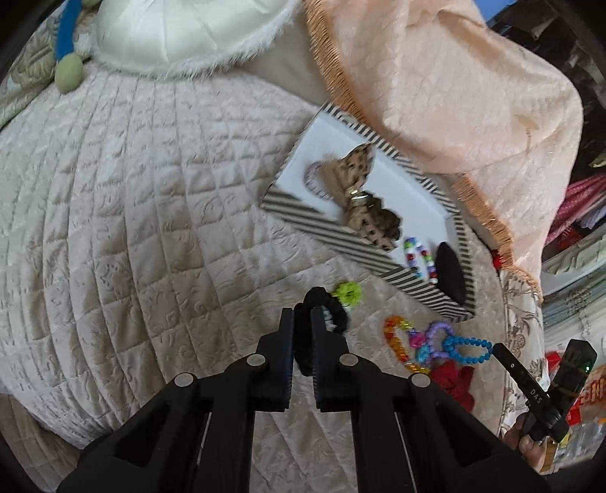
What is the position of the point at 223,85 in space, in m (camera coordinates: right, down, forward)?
(-0.125, -0.263, 0.276)

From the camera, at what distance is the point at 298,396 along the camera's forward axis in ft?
0.504

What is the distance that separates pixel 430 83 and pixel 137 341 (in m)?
0.541

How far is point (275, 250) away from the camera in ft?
0.661

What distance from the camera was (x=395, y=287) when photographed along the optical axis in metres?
0.257

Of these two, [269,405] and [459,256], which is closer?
[269,405]

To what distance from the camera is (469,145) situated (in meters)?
0.329

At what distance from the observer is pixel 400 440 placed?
0.138 ft

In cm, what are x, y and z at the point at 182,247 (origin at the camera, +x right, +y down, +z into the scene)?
(-9.3, -0.6, 16.2)

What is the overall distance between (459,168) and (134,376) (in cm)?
55.8

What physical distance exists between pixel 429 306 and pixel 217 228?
26.8 centimetres

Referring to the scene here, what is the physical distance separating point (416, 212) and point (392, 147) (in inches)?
4.48

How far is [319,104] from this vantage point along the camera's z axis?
1.300 feet

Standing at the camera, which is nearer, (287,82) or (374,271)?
(374,271)

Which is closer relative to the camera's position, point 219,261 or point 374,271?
point 219,261

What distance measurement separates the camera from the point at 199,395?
63 millimetres

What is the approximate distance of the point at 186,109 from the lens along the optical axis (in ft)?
0.734
